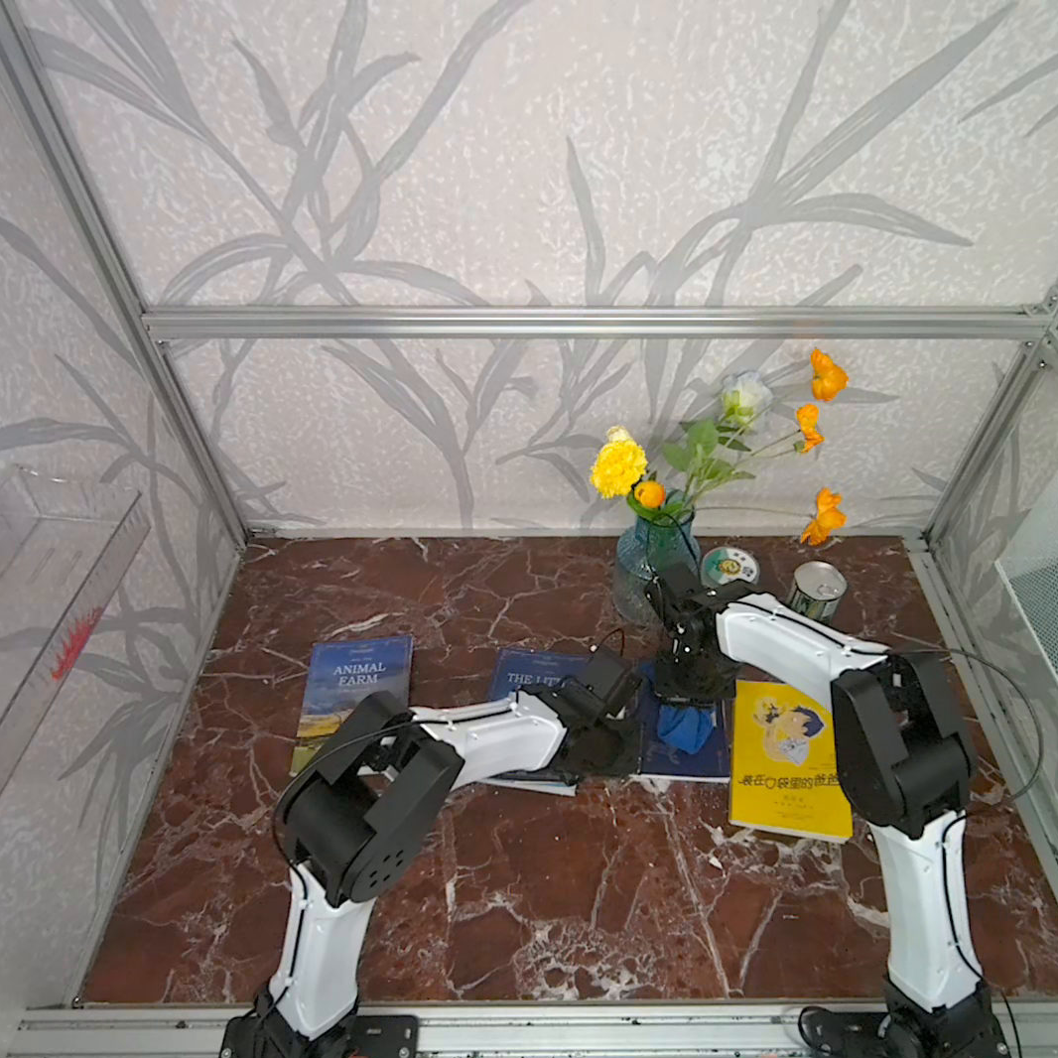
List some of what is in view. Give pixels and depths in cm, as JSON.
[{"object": "Animal Farm book", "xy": [350, 669], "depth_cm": 104.9}, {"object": "yellow orange flower bouquet", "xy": [703, 452], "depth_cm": 94.6}, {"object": "open silver tin can", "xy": [818, 582], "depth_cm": 109.4}]
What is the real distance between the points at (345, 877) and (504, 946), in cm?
38.7
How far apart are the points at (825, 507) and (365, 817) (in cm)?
67.2
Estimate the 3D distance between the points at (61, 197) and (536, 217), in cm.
53.7
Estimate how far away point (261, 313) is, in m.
0.96
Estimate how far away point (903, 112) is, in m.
0.80
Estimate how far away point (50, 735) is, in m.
0.83
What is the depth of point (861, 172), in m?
0.85
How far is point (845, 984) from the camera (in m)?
0.80
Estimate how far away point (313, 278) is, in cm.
93.8
